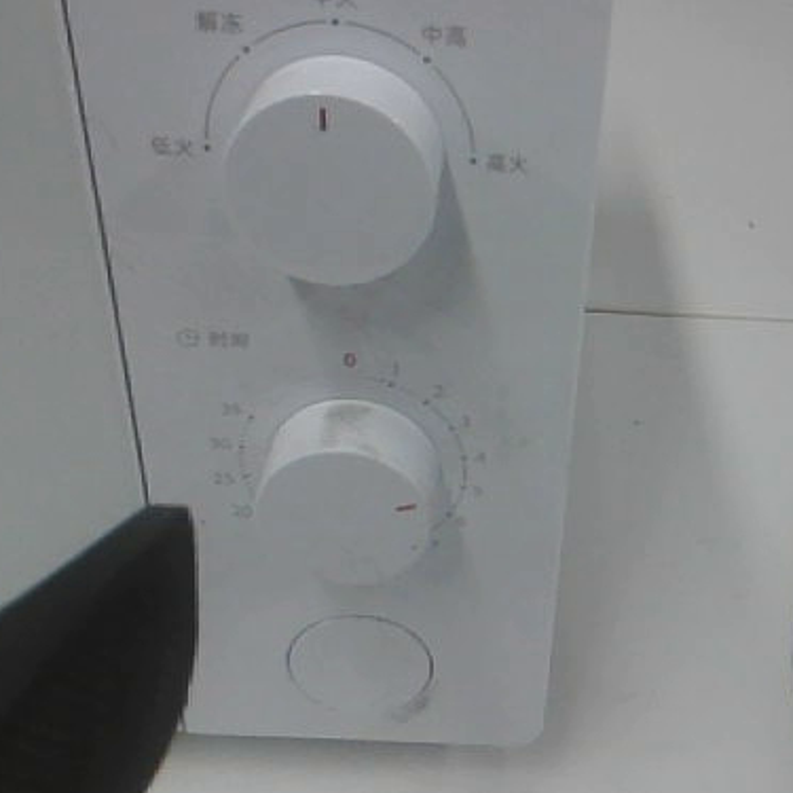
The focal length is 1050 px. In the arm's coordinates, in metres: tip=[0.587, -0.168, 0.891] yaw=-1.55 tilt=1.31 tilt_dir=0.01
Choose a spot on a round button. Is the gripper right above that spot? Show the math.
Round button: at (358, 665)
Going straight down, the gripper lands: below the image
Gap right in the image: about -0.029 m
Gap up in the image: about 0.082 m
Image right, in the arm's axes = (cos(yaw), sin(yaw)) = (cos(-1.55), sin(-1.55)) = (0.021, -1.000)
Image up, in the arm's axes = (-sin(yaw), cos(yaw)) = (1.000, 0.021)
Move = gap right * image right + gap up * image up = -0.029 * (0.021, -1.000) + 0.082 * (1.000, 0.021) = (0.081, 0.031) m
Goal = tip + move = (0.587, -0.168) + (0.081, 0.031) = (0.668, -0.137) m
Distance to move = sqrt(0.081^2 + 0.031^2) = 0.087 m
Lined up (within 0.02 m)? 0.087 >= 0.02, so no
